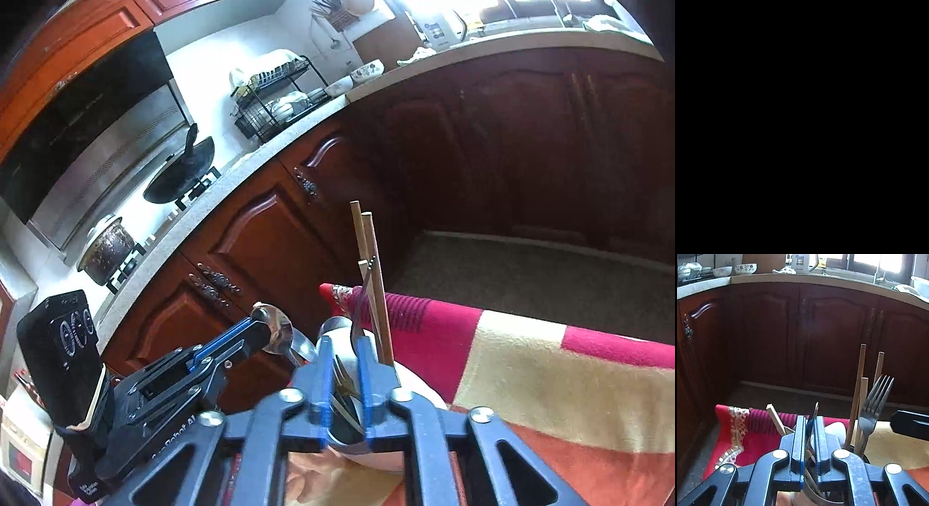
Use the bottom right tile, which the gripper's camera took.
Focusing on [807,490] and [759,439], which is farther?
[759,439]

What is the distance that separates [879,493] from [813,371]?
38.65 inches

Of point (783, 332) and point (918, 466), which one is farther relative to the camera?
point (783, 332)

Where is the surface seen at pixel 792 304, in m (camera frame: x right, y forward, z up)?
(-0.055, 0.817, 0.387)

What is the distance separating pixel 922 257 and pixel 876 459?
1561 millimetres

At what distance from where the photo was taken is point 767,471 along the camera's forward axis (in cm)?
6.4

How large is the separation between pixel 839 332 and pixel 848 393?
41.6cm

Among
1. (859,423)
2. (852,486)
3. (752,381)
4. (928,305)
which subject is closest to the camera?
(852,486)

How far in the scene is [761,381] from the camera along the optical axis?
115.9 cm

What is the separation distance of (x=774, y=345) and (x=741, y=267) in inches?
23.63

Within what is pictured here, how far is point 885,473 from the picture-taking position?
61 mm

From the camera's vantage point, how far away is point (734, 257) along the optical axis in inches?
43.27

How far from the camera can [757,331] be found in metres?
0.927

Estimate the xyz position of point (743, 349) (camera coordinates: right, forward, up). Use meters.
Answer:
(-0.373, 1.005, 0.194)

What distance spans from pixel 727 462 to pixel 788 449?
0.883 ft

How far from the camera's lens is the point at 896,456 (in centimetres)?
27.8

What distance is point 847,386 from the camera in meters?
1.058

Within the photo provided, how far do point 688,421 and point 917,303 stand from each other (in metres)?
1.271

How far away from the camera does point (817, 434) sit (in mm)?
97

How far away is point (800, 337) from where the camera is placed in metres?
0.919

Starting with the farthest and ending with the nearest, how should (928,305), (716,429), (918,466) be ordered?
(716,429) → (928,305) → (918,466)

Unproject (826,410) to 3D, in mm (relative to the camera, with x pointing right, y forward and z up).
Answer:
(151, 1061, -195)

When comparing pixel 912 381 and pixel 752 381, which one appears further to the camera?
pixel 752 381
